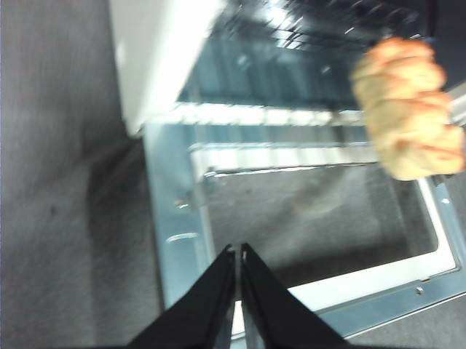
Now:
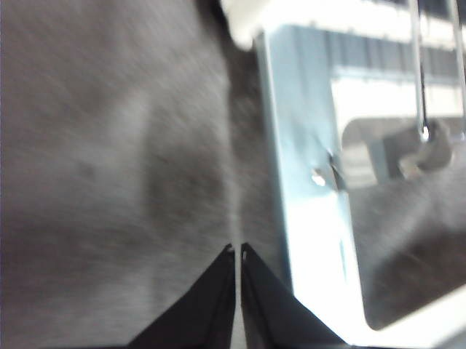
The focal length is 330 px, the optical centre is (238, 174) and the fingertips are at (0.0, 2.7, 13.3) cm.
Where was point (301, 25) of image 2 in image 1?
[171, 123]
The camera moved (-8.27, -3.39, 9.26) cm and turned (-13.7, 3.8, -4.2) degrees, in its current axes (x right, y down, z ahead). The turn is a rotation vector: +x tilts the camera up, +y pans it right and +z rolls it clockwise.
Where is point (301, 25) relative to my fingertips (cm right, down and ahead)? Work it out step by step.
Match in image 1: (171, 123)
Lens distortion: small
With the camera's turn undone = (171, 123) rotated by (13.7, -3.8, 4.2) degrees = (149, 30)
Shift in x = 149 − 301 = -152 px
Pixels from centre = 149 − 238 = -89 px
Depth = (focal length × move right − pixels from centre × move ahead) ÷ shift = (330 × (-8.27) − (-89) × 9.26) ÷ (-152) = (-2729.1 − (-824.14)) ÷ (-152) = -1904.96 ÷ (-152) = 12.5 cm
Right of the camera = (x − centre x) × depth ÷ focal length = (301 − 238) × 12.5 ÷ 330 = 2.4 cm
Down from the camera = (y − centre y) × depth ÷ focal length = (25 − 174) × 12.5 ÷ 330 = -5.6 cm
From the fingertips = (right, down, depth) − fingertips = (2.4, -5.6, 12.5) − (0.0, 2.7, 13.3) = (2.4, -8.3, -0.8) cm
Between the fingers? no
